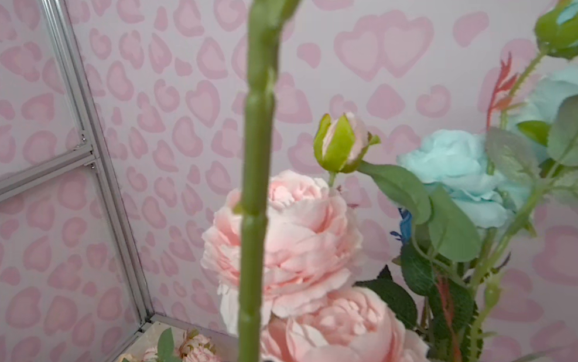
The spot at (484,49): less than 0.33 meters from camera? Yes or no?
no

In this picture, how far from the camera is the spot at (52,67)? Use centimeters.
Roughly 72.0 centimeters.

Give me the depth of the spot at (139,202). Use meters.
It's 0.824 meters away.

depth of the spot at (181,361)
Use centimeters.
Roughly 66.8 centimeters from the viewpoint.

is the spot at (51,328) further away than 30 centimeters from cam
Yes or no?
yes

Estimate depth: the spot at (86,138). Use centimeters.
Somewhere near 77.4 centimeters.

